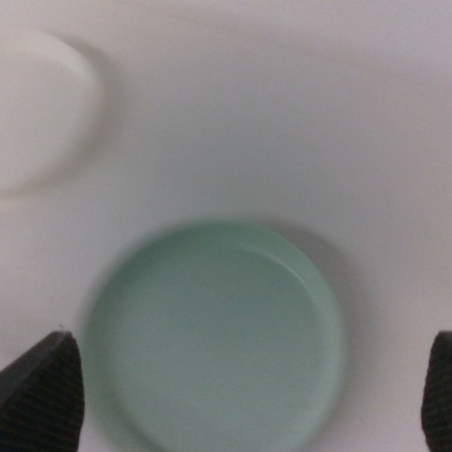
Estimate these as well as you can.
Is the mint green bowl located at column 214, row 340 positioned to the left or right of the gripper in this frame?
Confirmed: left.
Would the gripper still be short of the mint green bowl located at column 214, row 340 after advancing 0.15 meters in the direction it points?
yes
